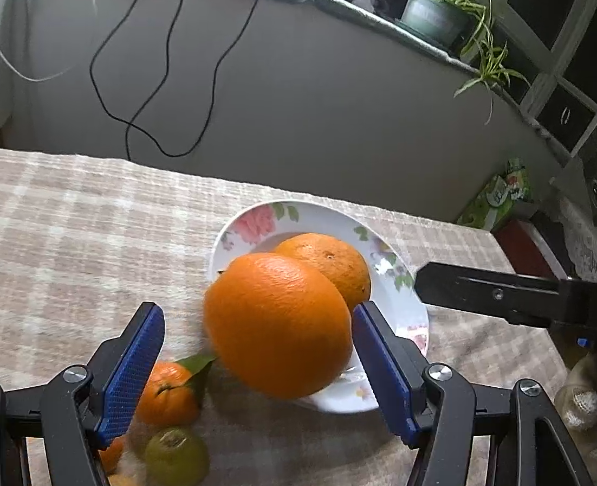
Query: Which is further off, the point at [315, 86] or the point at [78, 291]?
Result: the point at [315, 86]
Query: For this image, is the point at [338, 383] less than 8.6 cm away from the camera?
Result: no
Query: What's the 3D distance the point at [78, 291] to the point at [315, 86] in cm?
Result: roughly 50.8 cm
Query: Judging from the image, how far is the point at [417, 66] from the point at [487, 381] in cm?
Result: roughly 55.0 cm
Query: How far away does the point at [487, 381] sit from the point where this was shot in cm?
Result: roughly 28.4 cm
Query: Work out whether the point at [180, 188] or the point at [417, 66] is the more distant one.
Result: the point at [417, 66]
Query: What's the distance from my viewpoint to the point at [252, 225] in cm?
Result: roughly 25.4 cm
